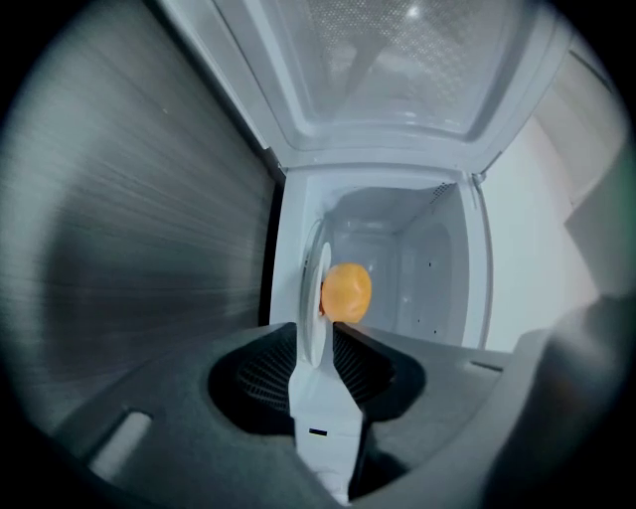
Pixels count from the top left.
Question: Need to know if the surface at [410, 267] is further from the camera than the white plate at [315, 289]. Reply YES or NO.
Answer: YES.

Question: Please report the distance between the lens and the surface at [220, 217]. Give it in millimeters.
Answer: 108 millimeters.

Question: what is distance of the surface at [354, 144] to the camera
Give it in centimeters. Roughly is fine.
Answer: 12 centimeters.

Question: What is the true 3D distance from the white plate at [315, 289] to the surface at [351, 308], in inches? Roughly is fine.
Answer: 2 inches.

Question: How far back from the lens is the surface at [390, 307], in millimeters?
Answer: 374 millimeters.

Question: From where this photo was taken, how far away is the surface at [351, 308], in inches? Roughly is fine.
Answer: 6 inches.

